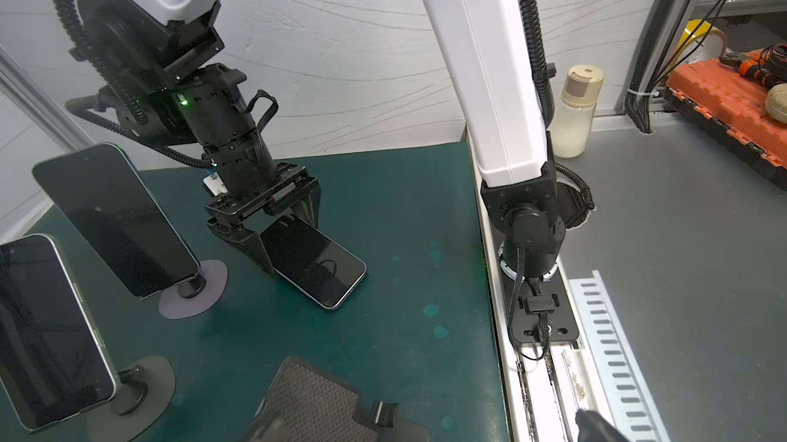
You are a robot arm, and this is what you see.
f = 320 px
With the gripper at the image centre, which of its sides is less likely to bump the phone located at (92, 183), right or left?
right

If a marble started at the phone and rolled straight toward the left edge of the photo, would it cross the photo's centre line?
no

